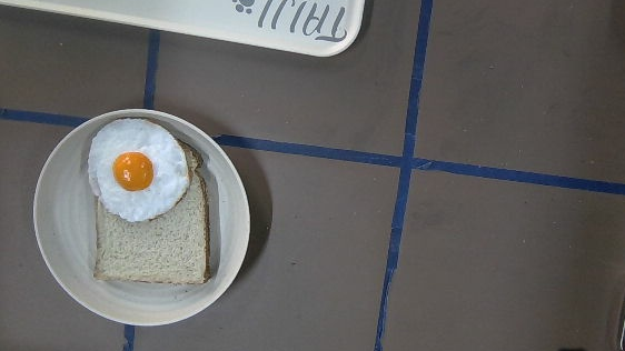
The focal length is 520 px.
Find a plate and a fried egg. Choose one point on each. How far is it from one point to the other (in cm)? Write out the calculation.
Plate: pixel (65, 201), depth ≈ 48.5 cm
Fried egg: pixel (139, 177), depth ≈ 45.9 cm
Offset in the image plane ≈ 8.4 cm
Depth offset = 48.5 - 45.9 = 2.6 cm
Straight-line distance = √(offset in the image plane² + depth offset²) = √(8.4² + 2.6²) = 8.8 cm
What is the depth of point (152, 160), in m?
0.461
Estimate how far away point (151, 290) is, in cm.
49.8
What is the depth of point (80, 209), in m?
0.490
